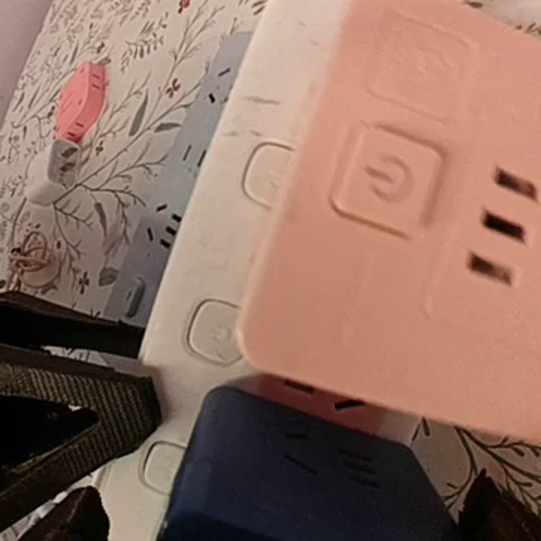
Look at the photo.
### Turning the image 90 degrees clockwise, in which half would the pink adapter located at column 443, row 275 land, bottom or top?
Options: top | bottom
bottom

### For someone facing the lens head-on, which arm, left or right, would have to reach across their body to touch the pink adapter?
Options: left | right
right

